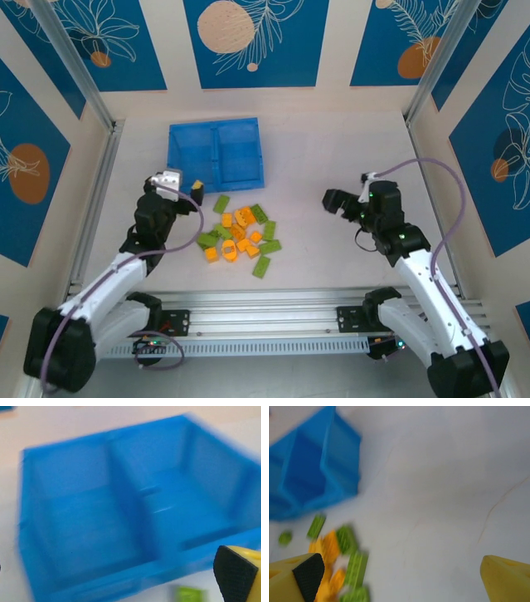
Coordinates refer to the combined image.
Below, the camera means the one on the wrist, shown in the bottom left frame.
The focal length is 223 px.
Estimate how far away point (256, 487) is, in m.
0.288
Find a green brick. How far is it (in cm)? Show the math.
Pixel: (191, 600)
Opposite edges: (176, 598), (204, 598)
Apparent span = 204 - 176 = 28 px
True span ≈ 3.1 cm
Distance = focal length × true span / apparent span = 223 × 3.1 / 28 = 24.7 cm
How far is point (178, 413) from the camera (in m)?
0.561
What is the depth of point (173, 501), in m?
0.392
